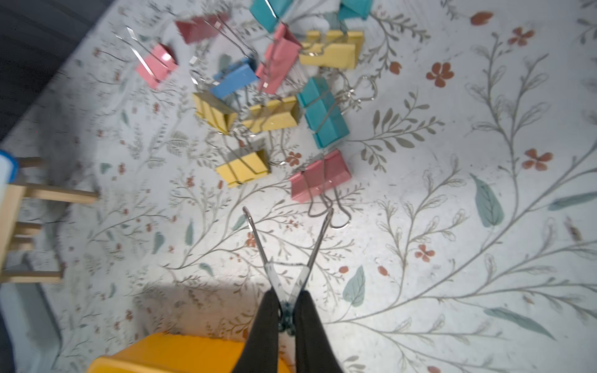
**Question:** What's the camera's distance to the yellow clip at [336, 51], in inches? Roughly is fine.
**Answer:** Approximately 7 in.

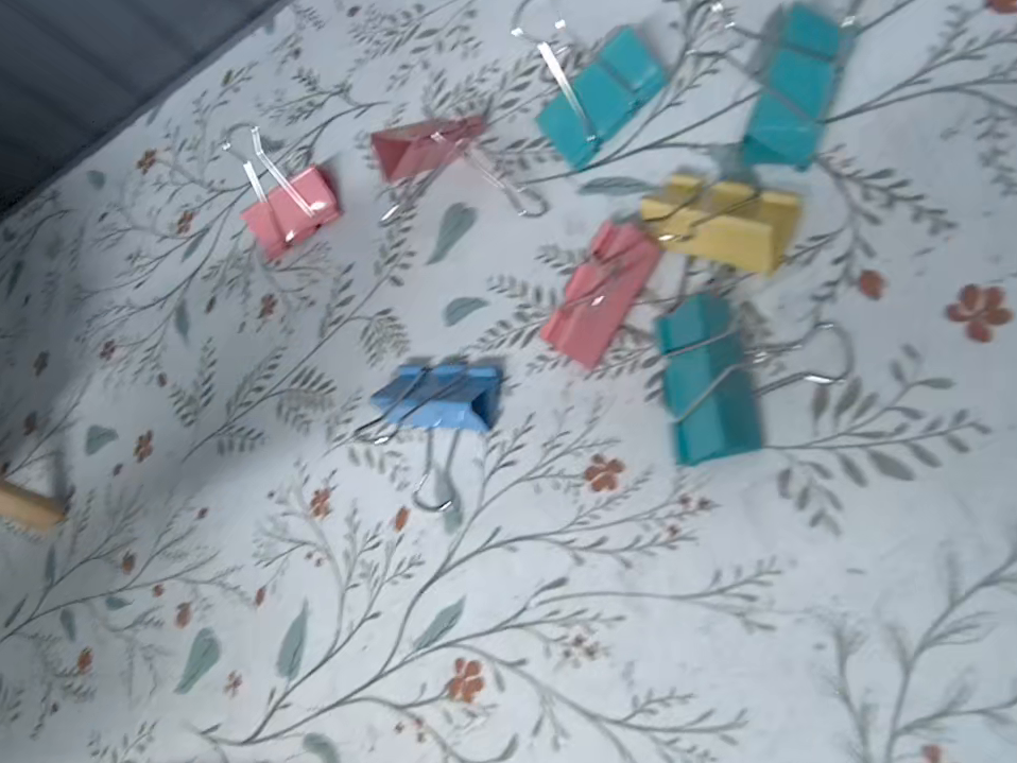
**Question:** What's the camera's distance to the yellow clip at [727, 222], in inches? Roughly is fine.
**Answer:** Approximately 10 in.

